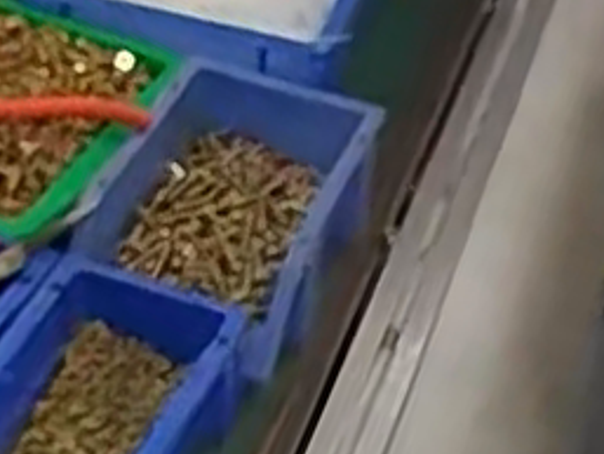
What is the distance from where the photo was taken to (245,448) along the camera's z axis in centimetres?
74.6

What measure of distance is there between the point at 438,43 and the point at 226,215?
32.7cm

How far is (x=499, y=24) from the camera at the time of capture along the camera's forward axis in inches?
43.71

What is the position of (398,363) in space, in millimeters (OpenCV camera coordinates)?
(55, 78, 831)

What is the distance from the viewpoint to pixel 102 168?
0.803 metres

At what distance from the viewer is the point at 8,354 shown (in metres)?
0.723

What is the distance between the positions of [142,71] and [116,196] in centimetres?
10.2

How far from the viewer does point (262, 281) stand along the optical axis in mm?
792

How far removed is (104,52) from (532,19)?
15.42 inches

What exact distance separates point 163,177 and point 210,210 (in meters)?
0.032

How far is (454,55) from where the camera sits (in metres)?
1.082

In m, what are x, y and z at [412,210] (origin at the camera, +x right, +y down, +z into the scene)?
(0.070, -0.010, 0.929)

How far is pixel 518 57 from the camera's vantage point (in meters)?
1.098

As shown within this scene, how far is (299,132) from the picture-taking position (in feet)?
2.813

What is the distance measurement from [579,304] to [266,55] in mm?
239

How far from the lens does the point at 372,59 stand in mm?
1076

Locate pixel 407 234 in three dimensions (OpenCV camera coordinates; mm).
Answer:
(65, 4, 897)

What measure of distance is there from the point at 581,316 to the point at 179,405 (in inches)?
11.26

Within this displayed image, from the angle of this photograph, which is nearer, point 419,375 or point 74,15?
point 419,375
